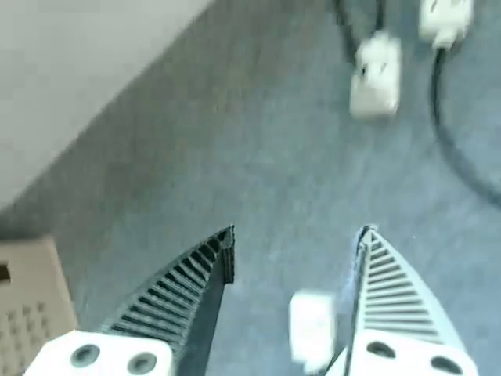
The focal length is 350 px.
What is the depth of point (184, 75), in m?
0.33
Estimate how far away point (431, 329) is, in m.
0.08
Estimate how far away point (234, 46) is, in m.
0.31
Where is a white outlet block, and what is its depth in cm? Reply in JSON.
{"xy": [374, 95], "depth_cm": 23.2}
